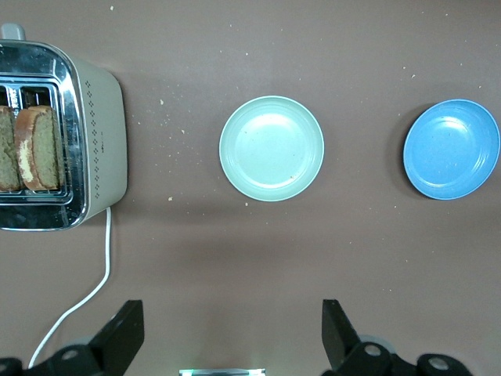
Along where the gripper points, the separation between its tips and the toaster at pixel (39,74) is 23.0 cm.
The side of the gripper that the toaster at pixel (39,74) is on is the left.
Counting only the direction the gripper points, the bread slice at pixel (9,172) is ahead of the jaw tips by 23.1 cm.
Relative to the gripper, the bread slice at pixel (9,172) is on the left.
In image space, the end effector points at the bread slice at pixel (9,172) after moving up.
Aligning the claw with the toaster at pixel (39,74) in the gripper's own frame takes 25.8 cm left and 18.9 cm up.
